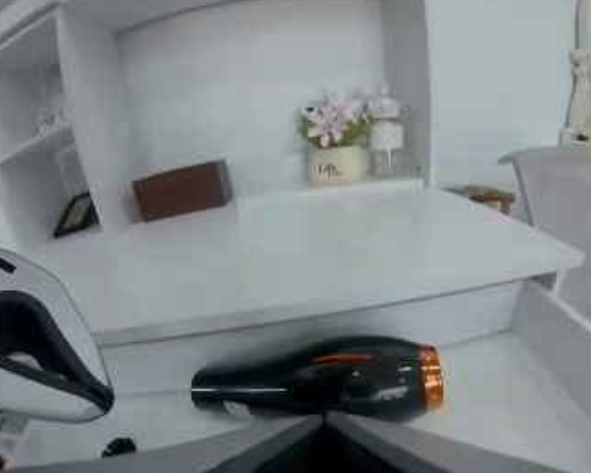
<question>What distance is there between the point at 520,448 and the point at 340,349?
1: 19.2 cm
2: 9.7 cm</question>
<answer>1</answer>
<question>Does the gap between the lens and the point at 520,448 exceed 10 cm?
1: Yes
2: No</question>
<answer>1</answer>
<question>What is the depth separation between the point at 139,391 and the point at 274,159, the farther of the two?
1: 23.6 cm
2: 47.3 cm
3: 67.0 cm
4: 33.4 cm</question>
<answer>2</answer>
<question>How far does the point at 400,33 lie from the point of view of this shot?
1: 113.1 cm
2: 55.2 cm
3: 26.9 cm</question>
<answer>2</answer>
